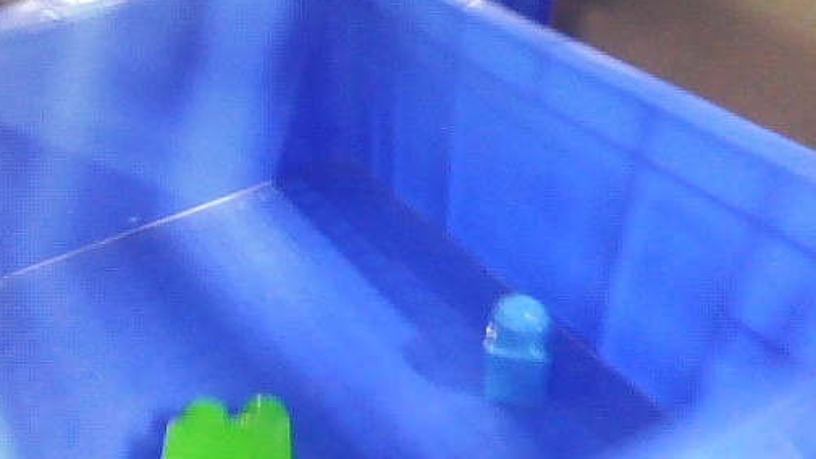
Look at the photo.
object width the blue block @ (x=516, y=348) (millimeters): 31
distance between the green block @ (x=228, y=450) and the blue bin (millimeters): 250
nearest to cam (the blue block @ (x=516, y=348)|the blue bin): blue bin
